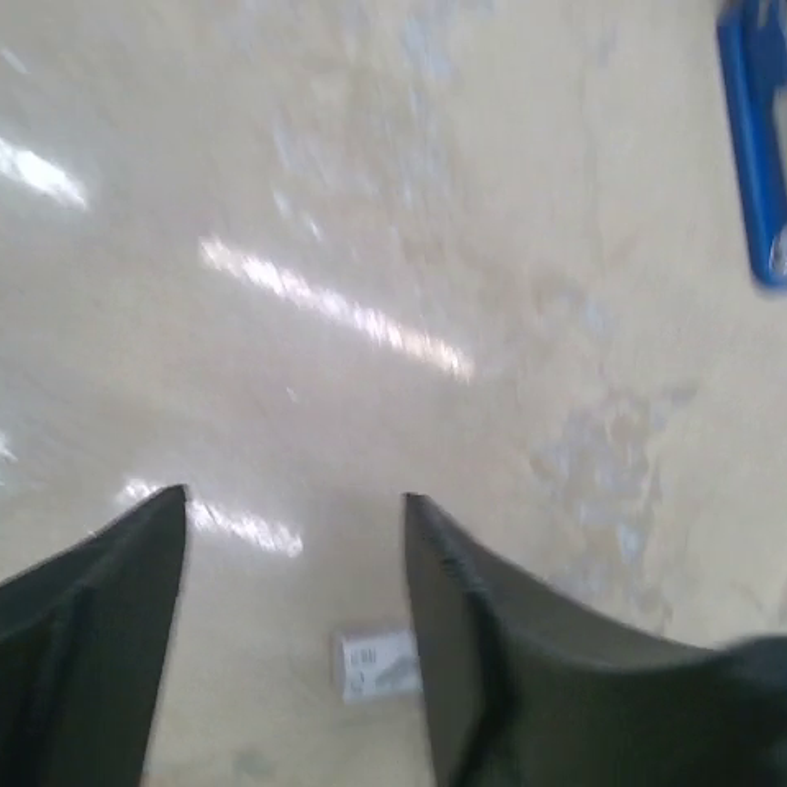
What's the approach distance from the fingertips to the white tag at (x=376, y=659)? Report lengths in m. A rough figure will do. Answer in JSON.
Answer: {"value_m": 0.03}
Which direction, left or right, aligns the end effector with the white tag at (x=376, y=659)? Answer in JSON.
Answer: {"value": "right"}
